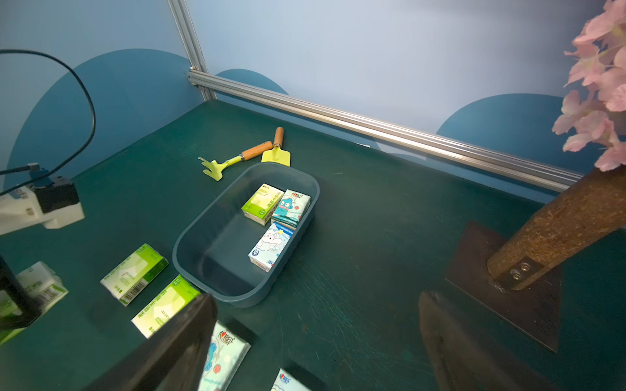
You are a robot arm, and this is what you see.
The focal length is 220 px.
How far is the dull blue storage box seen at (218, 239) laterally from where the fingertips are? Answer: 18.1cm to the left
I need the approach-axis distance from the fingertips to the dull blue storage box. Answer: roughly 26.3cm
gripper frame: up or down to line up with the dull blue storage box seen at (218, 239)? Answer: down
